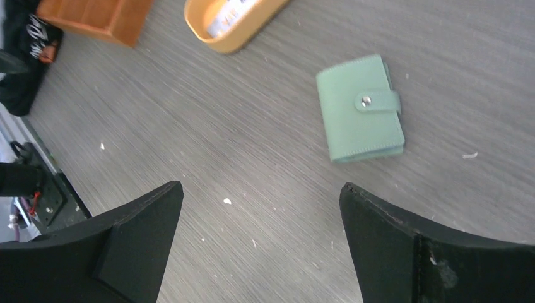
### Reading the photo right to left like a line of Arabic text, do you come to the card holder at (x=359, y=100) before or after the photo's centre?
before

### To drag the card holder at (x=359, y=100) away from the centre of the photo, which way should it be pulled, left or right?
right

